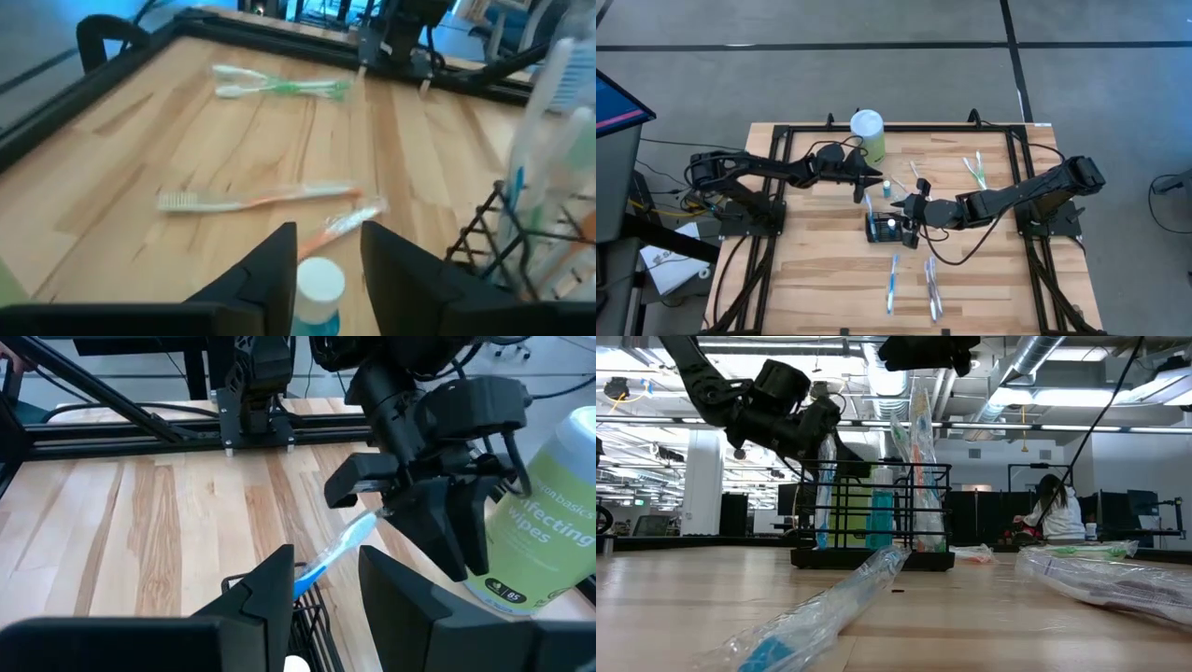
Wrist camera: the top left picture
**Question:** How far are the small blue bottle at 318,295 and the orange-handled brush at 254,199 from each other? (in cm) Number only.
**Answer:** 16.7

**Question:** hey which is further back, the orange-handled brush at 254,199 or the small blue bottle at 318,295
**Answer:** orange-handled brush

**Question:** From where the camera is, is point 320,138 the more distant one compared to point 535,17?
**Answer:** no

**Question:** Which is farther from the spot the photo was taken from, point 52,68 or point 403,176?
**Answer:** point 52,68

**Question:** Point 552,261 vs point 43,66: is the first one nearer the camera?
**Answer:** yes

